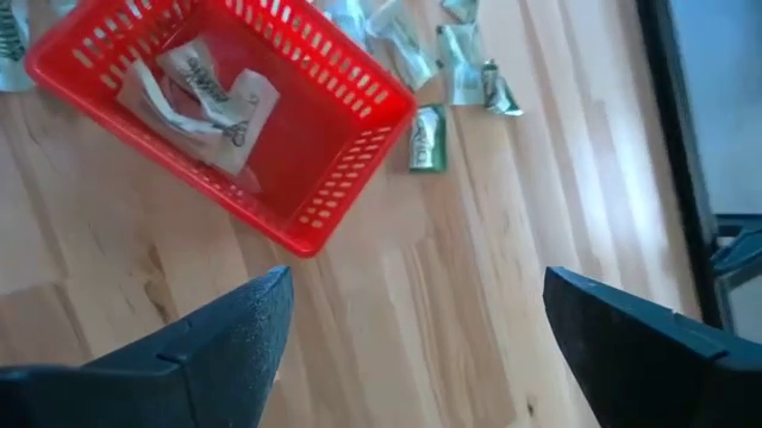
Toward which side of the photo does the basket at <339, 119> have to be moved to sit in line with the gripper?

Right

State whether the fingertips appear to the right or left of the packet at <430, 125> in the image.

Left

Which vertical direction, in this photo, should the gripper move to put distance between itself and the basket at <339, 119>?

Down

